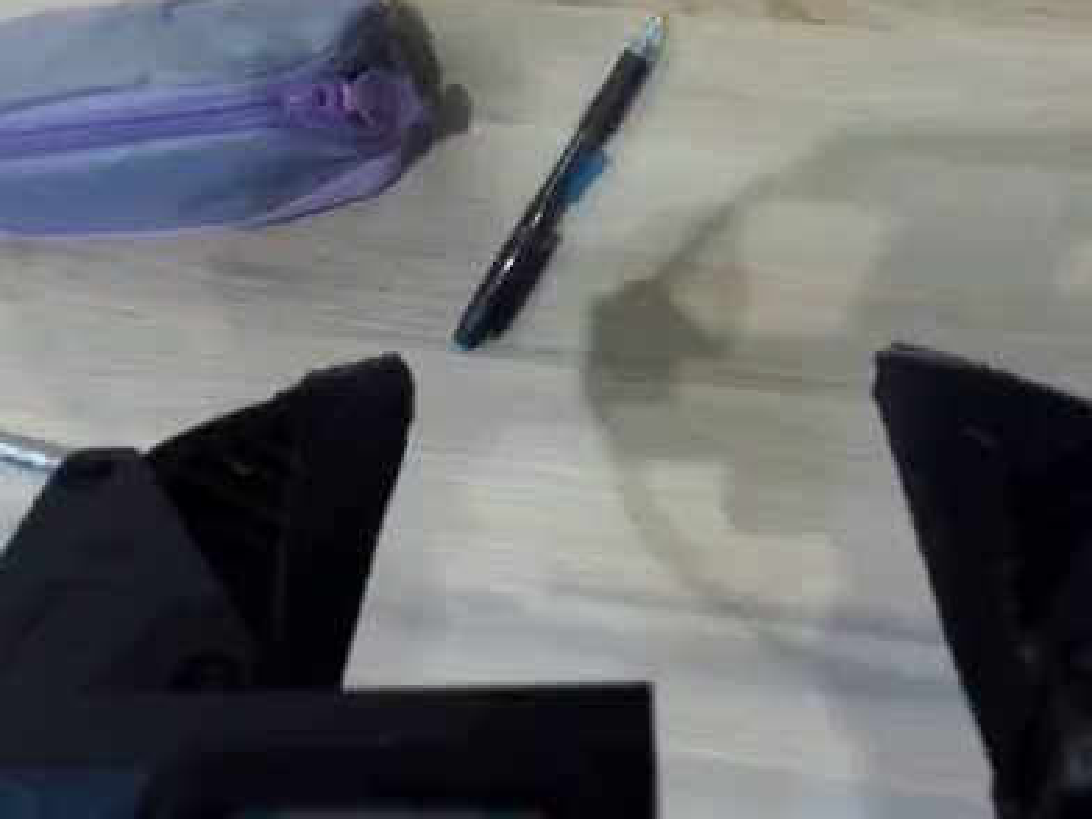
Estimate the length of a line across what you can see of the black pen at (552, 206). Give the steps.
True span ≈ 14.2 cm
Opposite edges: (470, 345), (665, 20)
Span in pixels = sqrt((665 - 470)^2 + (345 - 20)^2) = 379 px
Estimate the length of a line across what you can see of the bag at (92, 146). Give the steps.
True span ≈ 7.5 cm
Opposite edges: (81, 9), (100, 231)
Span in pixels = sqrt((100 - 81)^2 + (231 - 9)^2) = 223 px
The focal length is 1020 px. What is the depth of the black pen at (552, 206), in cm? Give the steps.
Distance = focal length * true span / span in pixels = 1020 * 14.2 / 379 = 38.2 cm
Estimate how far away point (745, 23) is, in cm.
37.6
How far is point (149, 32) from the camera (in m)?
0.320
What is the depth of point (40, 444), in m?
0.419
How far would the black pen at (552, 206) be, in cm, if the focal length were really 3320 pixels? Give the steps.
Distance = focal length * true span / span in pixels = 3320 * 14.2 / 379 = 124.4 cm
